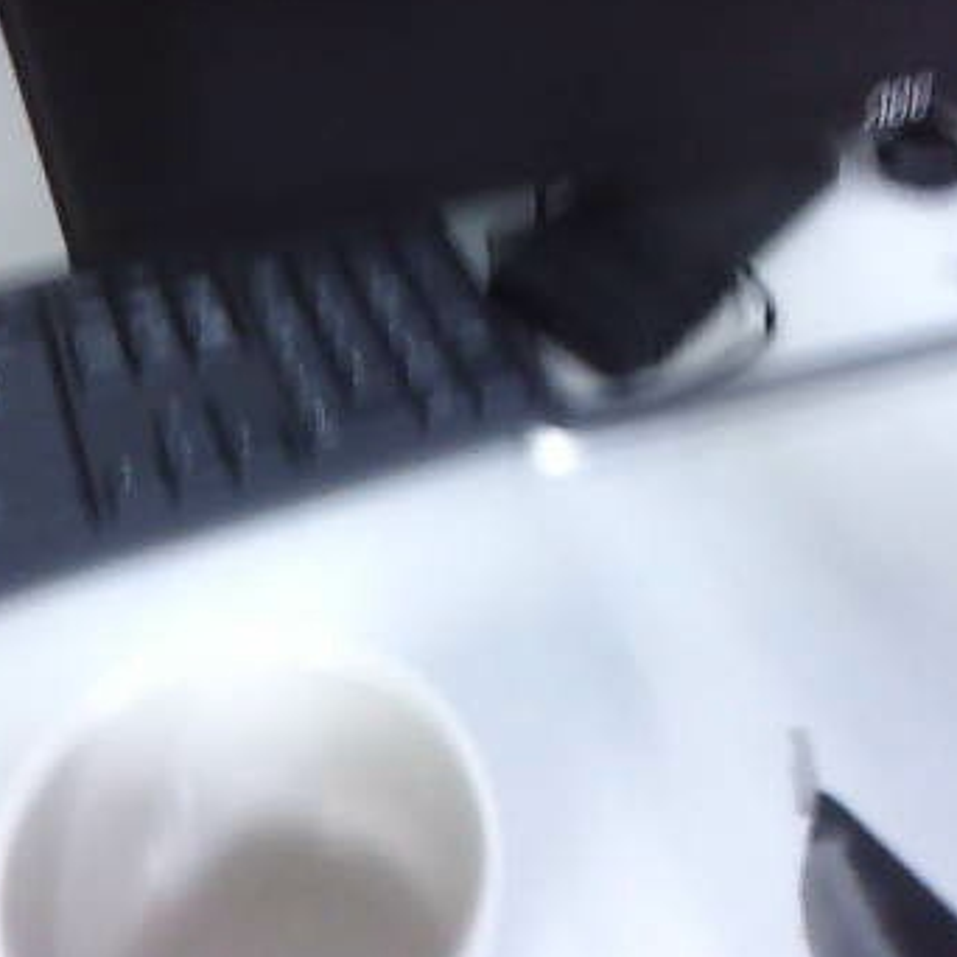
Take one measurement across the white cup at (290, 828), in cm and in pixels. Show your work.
Real size ~ 8.2 cm
Edges: (4, 828), (493, 828)
Size in pixels = 493 - 4 = 489 px
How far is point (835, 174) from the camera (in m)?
0.515
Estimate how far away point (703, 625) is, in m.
0.381
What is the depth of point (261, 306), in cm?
44.3
